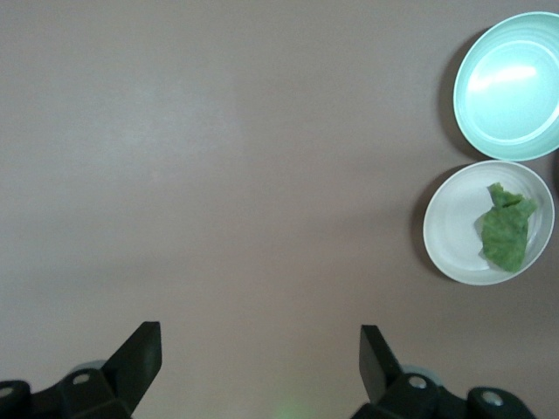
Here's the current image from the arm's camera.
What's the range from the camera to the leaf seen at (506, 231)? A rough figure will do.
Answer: 52 centimeters
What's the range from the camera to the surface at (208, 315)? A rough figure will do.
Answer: 59 centimeters
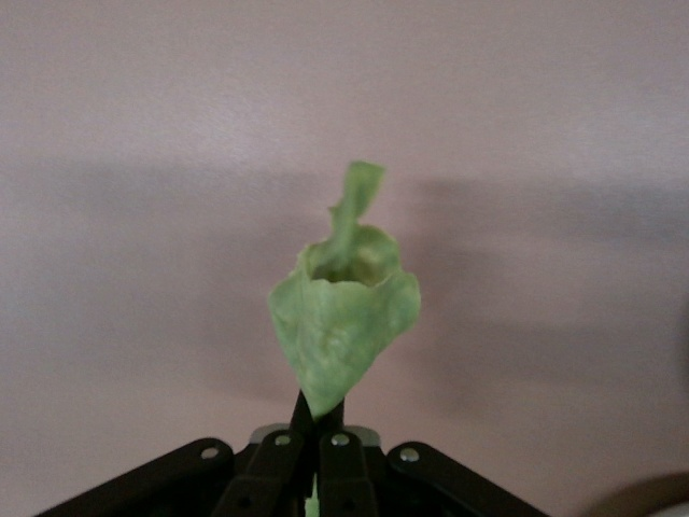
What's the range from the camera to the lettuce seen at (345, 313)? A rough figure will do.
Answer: 13 centimeters
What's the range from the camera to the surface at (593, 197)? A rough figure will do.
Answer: 23 centimeters
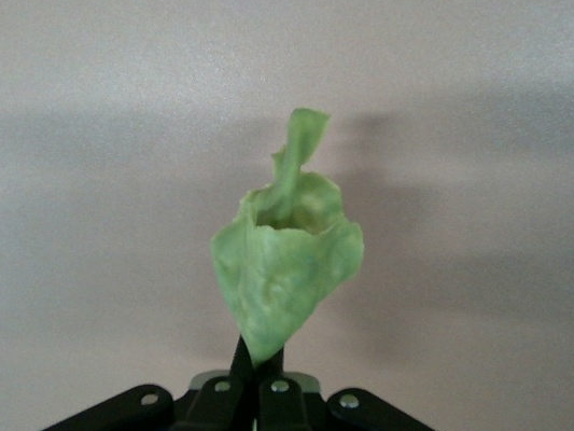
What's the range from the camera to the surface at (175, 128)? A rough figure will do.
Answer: 23 centimeters
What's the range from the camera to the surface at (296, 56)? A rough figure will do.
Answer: 21 centimeters
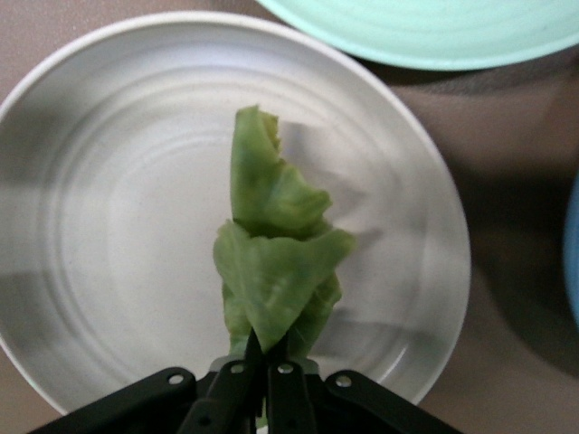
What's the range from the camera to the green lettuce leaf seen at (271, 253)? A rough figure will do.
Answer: 12 centimeters
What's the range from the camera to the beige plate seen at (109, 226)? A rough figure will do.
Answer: 16 centimeters
